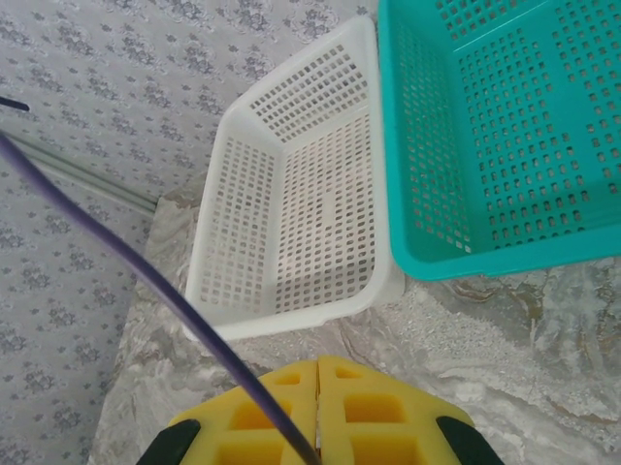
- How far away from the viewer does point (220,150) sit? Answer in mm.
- around 530 mm
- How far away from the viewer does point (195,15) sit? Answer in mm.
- around 492 mm
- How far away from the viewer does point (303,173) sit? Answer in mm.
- around 547 mm
